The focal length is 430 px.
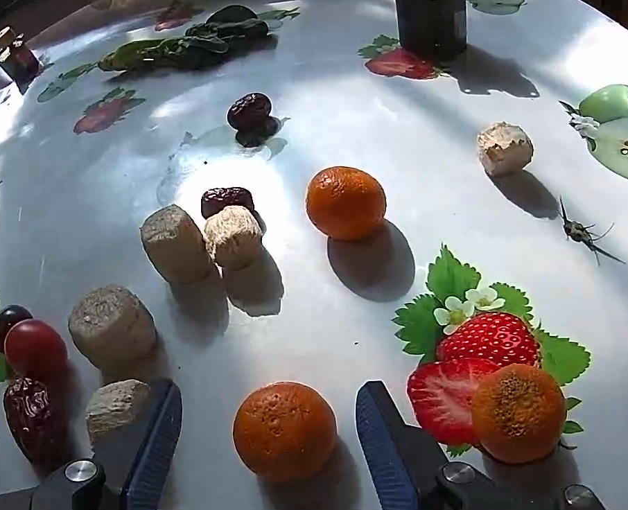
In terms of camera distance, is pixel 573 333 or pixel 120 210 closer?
pixel 573 333

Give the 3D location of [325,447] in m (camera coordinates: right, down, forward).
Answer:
(0.005, 0.059, 0.121)

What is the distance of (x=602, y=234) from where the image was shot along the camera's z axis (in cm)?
17.2

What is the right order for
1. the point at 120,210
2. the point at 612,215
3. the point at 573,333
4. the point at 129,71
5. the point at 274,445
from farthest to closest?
1. the point at 129,71
2. the point at 120,210
3. the point at 612,215
4. the point at 573,333
5. the point at 274,445

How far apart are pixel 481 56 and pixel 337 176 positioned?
0.703 feet

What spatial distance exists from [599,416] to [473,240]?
0.094m

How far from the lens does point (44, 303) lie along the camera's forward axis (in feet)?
0.657

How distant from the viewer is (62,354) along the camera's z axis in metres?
0.163

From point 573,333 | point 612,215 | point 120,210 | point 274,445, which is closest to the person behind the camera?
point 274,445

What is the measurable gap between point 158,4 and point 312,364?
1.983 ft

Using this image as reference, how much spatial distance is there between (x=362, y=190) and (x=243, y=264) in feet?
0.204

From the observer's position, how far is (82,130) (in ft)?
1.078

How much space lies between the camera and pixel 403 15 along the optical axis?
29.6cm

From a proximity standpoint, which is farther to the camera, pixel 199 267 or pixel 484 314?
pixel 199 267

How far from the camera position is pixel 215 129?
27.8 centimetres

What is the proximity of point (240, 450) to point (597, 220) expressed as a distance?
0.626 ft

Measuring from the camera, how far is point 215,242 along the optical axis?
0.588 feet

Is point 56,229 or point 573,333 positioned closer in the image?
point 573,333

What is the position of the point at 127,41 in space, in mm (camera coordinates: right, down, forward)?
(-247, -299, 492)

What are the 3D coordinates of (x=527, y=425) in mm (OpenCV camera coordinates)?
(63, 48, 105)

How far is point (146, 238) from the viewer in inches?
6.94

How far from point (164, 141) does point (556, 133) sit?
26.1 centimetres

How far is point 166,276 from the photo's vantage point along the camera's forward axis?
191mm
